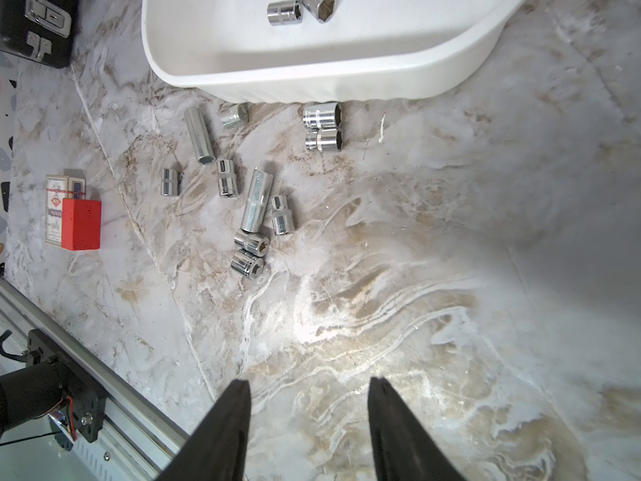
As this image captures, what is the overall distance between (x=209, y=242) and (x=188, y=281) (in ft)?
0.160

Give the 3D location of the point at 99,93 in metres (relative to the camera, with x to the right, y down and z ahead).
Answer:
(-0.283, -0.175, 0.332)

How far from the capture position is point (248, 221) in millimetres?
224

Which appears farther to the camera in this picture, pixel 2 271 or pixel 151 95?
pixel 2 271

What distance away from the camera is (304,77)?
146mm

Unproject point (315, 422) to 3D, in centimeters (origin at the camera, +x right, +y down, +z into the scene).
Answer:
(-0.5, 13.7, 22.0)

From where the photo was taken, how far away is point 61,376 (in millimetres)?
357

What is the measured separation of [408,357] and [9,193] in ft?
2.216

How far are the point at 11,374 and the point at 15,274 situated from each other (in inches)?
8.17

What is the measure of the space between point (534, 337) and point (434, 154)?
0.117 m

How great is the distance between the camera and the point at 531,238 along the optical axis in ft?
0.525

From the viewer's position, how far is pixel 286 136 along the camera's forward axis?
0.738 ft

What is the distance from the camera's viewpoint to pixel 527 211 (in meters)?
0.161

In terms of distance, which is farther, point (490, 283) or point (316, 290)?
point (316, 290)

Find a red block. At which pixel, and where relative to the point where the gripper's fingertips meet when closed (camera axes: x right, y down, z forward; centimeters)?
(80, 223), offset (-29.3, -6.9, 22.4)

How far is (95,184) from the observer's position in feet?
1.116

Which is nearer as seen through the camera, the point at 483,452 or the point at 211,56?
the point at 483,452

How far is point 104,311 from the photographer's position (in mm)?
338
